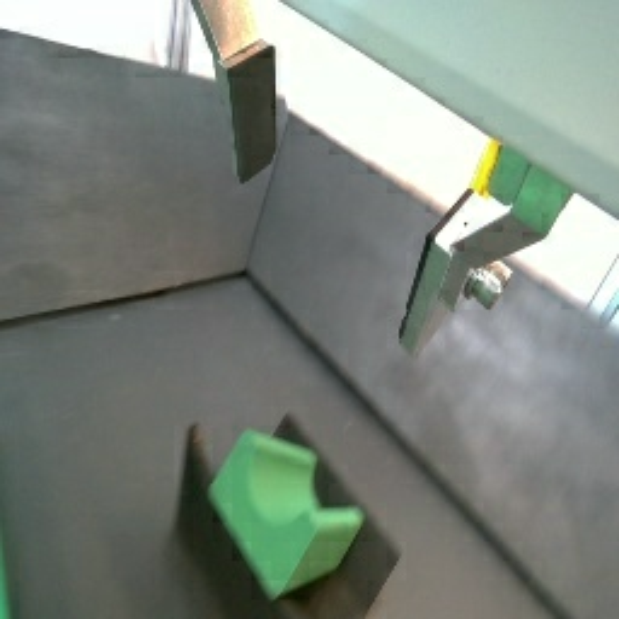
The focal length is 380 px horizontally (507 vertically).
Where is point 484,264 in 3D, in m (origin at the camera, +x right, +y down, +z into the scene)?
(0.048, -0.009, 0.099)

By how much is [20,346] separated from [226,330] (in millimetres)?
193

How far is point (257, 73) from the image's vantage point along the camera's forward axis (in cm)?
14.4

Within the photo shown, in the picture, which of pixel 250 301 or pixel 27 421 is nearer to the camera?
pixel 27 421

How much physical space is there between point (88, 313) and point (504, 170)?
0.398m

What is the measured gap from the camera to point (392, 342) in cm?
43.0

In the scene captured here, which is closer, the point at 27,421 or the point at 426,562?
the point at 27,421

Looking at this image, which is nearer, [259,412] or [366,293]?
[259,412]

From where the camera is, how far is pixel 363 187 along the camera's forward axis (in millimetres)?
515

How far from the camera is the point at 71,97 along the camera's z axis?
1.272 feet

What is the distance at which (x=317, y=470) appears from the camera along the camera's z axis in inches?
11.80

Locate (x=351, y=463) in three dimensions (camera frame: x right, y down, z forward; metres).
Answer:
(0.047, 0.108, 0.361)

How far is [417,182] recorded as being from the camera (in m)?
0.564

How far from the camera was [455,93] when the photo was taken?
0.070 meters

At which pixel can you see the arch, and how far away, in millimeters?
[279, 508], 215 millimeters

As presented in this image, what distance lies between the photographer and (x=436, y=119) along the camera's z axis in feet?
1.771

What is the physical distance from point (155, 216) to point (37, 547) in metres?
0.283
